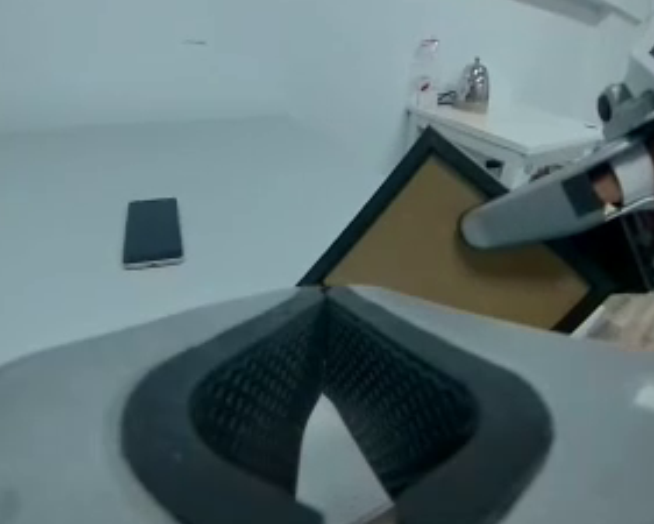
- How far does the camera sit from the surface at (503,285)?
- 7.5 inches
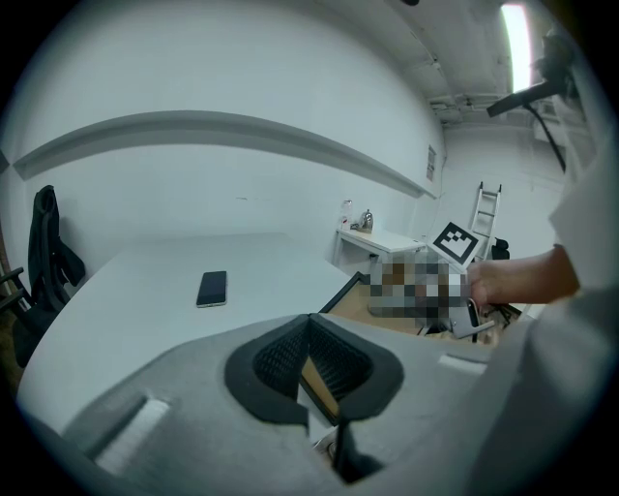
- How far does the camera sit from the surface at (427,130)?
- 61.2 inches
